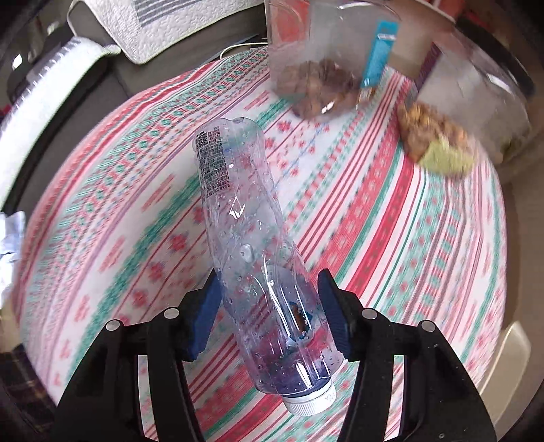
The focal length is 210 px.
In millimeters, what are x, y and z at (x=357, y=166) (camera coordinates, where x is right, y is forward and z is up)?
(78, 177, 51)

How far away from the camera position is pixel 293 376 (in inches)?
3.19

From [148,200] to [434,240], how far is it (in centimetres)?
26.5

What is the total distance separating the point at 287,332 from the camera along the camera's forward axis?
8.8cm

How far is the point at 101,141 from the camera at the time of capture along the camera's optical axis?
19.4 centimetres

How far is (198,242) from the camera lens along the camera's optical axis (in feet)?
0.50

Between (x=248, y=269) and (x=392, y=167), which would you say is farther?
(x=392, y=167)

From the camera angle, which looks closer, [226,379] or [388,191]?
[226,379]

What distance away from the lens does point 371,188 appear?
170 mm

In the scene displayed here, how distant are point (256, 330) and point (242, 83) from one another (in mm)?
270

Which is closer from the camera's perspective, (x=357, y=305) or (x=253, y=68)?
(x=357, y=305)

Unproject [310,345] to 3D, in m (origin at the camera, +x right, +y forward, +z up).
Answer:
(0.018, 0.087, -0.060)

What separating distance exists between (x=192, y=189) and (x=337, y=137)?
0.14 meters

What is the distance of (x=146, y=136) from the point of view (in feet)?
0.64

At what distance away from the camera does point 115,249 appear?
0.491 ft

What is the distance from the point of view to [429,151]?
0.512 ft

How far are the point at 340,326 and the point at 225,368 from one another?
9.8 centimetres

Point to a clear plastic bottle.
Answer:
(245, 218)
